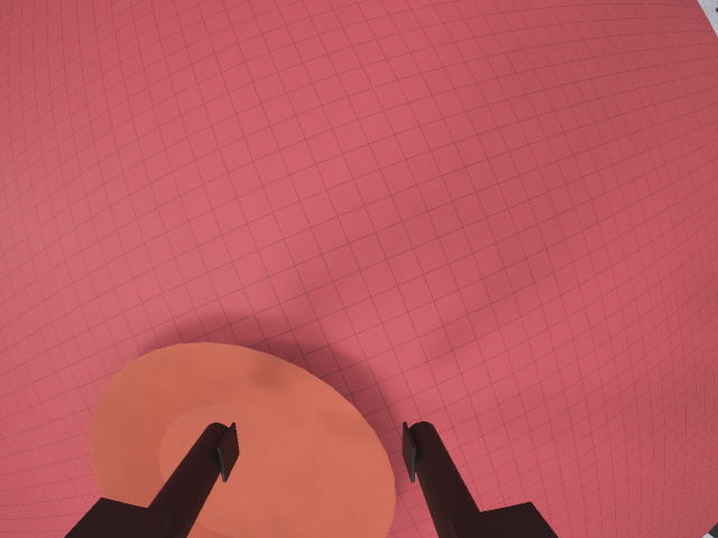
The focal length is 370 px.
distance the spot at pixel (337, 197) to the plate at (282, 439): 121mm
distance the spot at pixel (412, 411) to the spot at pixel (687, 169): 249mm
distance the spot at pixel (200, 312) to the spot at pixel (260, 495): 103mm
distance the spot at pixel (154, 332) to the spot at pixel (412, 396): 134mm
the spot at pixel (200, 312) z distance from camera: 168mm
the plate at (282, 439) range from camera: 169mm
the spot at pixel (154, 332) camera distance: 167mm
the spot at pixel (337, 197) depth value: 171mm
